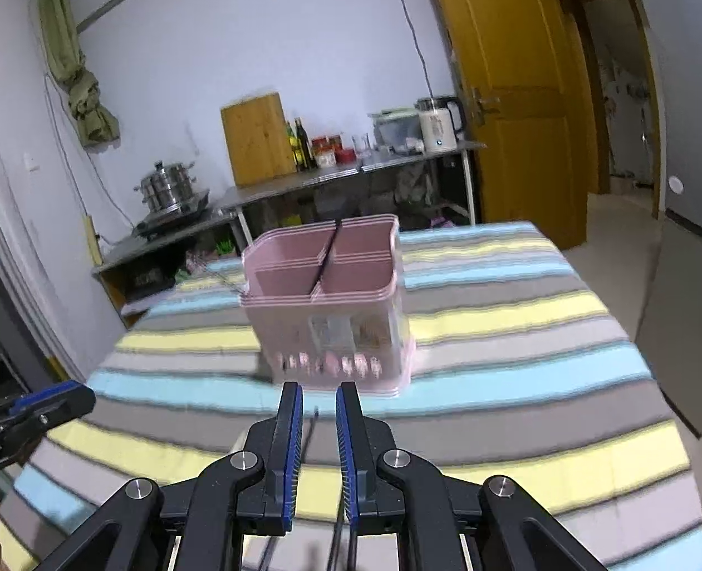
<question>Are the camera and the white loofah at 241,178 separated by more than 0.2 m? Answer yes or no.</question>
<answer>not in frame</answer>
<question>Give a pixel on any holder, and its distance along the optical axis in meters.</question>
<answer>330,312, 0.28 m</answer>
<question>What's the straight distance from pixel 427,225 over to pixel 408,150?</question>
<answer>around 0.35 m</answer>
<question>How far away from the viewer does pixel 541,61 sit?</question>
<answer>around 1.30 m</answer>
